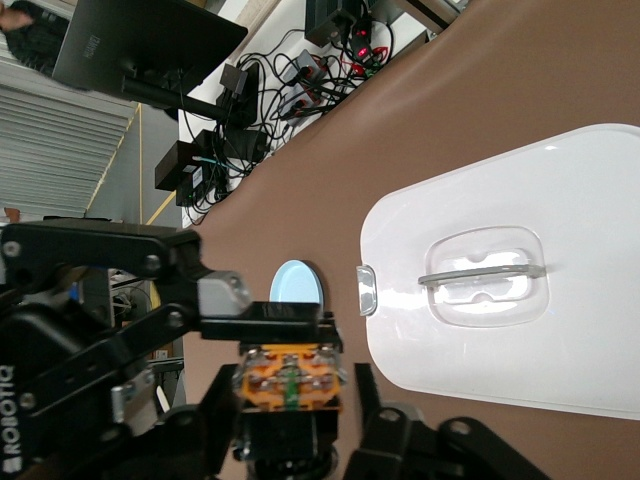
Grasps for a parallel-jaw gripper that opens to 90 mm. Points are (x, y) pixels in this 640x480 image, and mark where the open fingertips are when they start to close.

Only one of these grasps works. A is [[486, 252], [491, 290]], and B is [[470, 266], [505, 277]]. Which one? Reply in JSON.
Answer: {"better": "A", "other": "too_narrow"}

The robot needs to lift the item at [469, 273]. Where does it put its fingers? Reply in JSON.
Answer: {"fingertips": [[470, 259], [474, 287]]}

